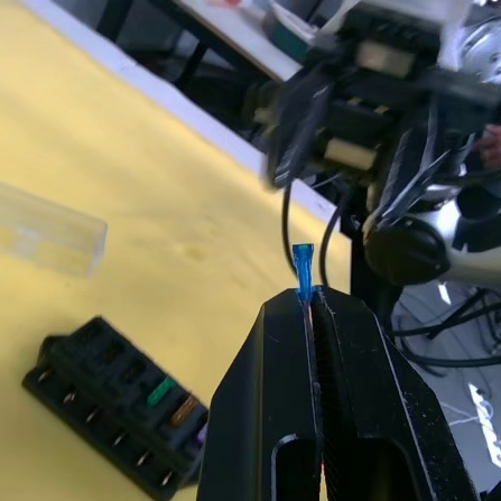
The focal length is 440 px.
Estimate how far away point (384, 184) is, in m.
0.13
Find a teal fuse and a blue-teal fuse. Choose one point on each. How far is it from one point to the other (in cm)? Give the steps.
Teal fuse: pixel (168, 383), depth ≈ 22.2 cm
Blue-teal fuse: pixel (303, 252), depth ≈ 10.4 cm
Gap in the image plane ≈ 8.5 cm
Depth gap = 22.2 − 10.4 = 11.8 cm
Total distance = √(gap in the image plane² + depth gap²) = √(8.5² + 11.8²) = 14.5 cm
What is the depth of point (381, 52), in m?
0.17
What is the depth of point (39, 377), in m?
0.22
